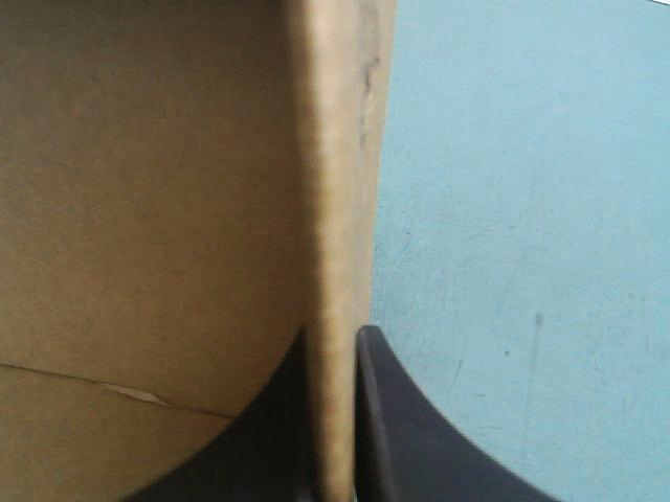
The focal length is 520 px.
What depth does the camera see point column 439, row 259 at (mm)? 407 mm from the camera.
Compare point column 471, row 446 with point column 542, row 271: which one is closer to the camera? Point column 471, row 446 is nearer.
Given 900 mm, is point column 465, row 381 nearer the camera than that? yes
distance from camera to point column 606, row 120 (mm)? Estimated at 463 mm.
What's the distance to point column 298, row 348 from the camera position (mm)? Roughly 104 mm.
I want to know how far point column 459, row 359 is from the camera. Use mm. Its depth is about 382 mm.
